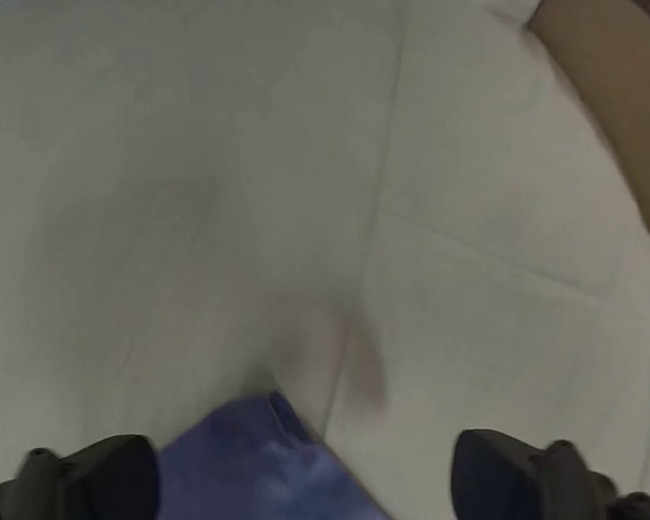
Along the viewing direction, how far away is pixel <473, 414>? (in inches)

5.4

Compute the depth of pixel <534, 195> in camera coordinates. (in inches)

8.6

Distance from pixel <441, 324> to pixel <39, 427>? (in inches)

7.7

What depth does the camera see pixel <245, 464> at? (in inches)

4.3

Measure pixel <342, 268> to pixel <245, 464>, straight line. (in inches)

3.8

